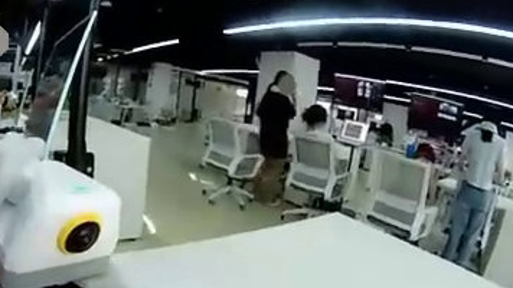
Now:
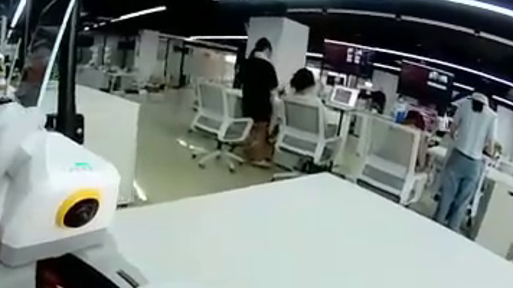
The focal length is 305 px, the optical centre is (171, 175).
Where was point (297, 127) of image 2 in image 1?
[308, 164]
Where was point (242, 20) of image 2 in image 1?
[254, 54]
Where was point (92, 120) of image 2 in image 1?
[103, 153]
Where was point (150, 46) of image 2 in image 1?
[163, 79]
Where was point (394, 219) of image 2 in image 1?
[405, 258]
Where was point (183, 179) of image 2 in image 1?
[193, 215]
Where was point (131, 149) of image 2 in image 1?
[141, 183]
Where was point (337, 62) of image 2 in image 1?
[348, 96]
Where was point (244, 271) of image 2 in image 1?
out of view
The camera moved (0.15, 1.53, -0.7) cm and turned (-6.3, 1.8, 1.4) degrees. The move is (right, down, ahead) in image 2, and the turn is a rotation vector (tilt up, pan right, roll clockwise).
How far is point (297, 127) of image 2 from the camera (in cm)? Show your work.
In image 1: (308, 164)
Lens distortion: too large to triangulate
Depth ≈ 266.0 cm
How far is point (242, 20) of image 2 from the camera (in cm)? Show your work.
In image 1: (254, 54)
Lens distortion: too large to triangulate
Depth ≈ 476.7 cm
